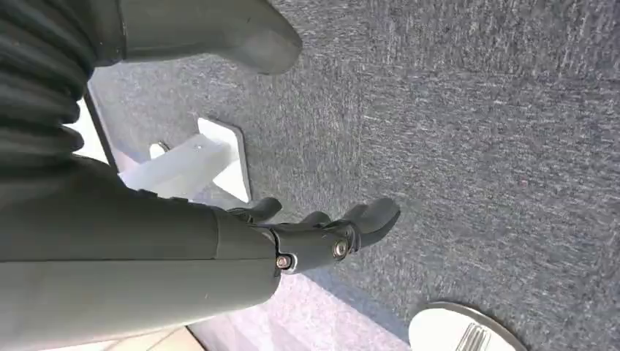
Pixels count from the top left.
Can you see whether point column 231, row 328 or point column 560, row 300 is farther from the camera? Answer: I'd go with point column 231, row 328.
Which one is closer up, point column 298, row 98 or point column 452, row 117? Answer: Point column 452, row 117 sits closer.
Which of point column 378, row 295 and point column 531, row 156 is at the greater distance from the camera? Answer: Point column 378, row 295 lies farther out.
